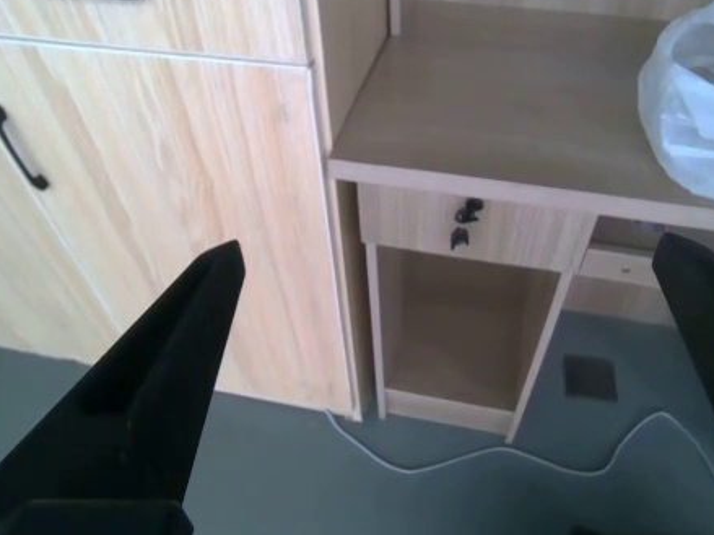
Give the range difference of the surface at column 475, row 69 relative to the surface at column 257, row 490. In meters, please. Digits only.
-0.272
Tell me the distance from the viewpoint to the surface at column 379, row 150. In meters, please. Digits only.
0.594
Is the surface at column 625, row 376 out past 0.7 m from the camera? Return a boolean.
True
